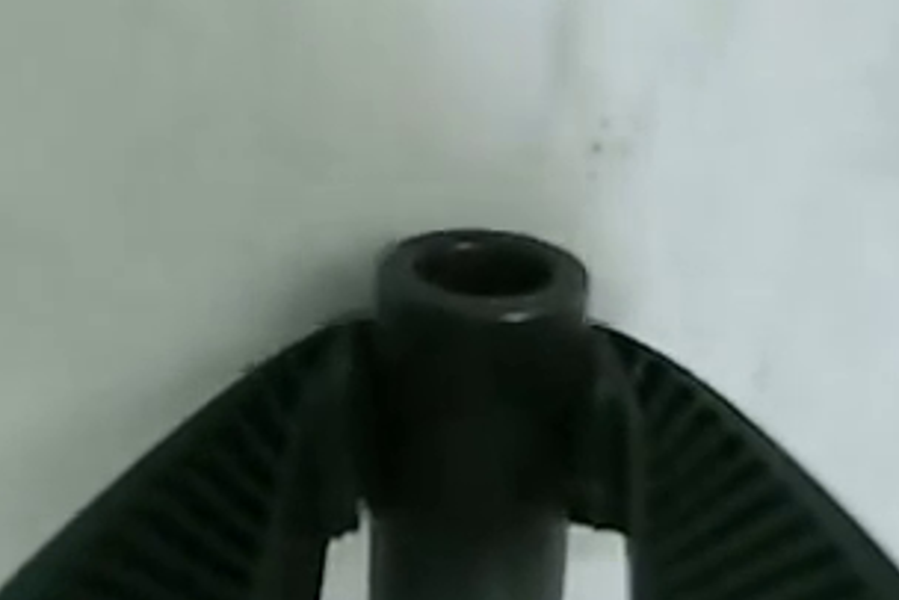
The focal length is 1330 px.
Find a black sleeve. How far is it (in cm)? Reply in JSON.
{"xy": [477, 453], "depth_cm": 11.9}
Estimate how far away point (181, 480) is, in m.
0.105
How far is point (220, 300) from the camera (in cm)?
12.9
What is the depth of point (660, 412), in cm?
11.5
